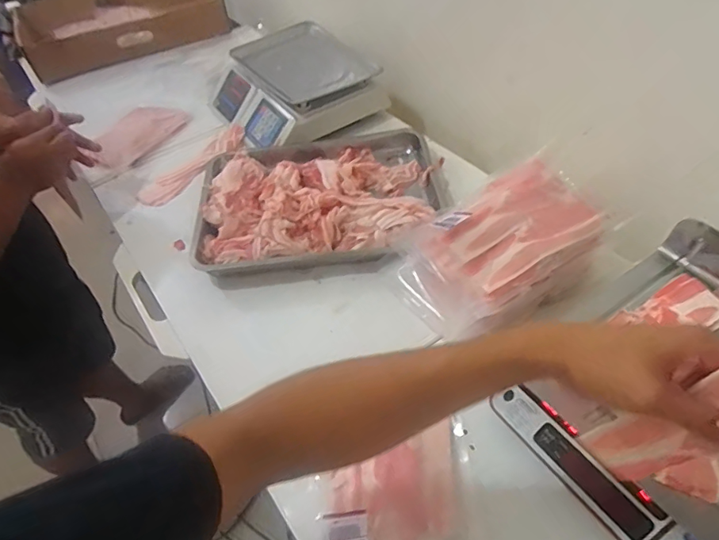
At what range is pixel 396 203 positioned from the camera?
84.9cm

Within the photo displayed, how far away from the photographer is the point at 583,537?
0.52 metres

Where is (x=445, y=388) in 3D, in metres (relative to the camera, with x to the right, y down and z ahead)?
(0.065, 0.090, 0.363)

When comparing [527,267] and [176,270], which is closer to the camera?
[527,267]

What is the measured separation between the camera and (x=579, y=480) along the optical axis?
528mm

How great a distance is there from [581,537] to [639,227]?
480 millimetres

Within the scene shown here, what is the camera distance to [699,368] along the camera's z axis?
0.32 metres

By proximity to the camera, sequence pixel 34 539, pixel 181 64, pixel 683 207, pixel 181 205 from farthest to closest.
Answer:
pixel 181 64, pixel 181 205, pixel 683 207, pixel 34 539

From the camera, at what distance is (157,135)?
1132mm

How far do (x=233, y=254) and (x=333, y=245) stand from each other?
170mm

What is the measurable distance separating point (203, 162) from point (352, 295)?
0.51m

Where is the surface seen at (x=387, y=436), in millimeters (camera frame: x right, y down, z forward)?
(22, 134, 386)

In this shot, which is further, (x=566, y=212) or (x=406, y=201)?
(x=406, y=201)

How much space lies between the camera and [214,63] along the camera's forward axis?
128.7 cm

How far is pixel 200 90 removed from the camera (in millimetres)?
1206

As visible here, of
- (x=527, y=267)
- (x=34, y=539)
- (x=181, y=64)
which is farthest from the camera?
(x=181, y=64)

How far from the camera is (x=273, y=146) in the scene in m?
1.02

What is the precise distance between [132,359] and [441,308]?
1532mm

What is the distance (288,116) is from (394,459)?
0.73 meters

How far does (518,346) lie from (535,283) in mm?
352

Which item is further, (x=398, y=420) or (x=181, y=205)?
(x=181, y=205)

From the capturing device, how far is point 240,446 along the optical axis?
0.37 meters

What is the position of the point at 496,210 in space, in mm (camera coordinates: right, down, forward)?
(197, -85, 688)
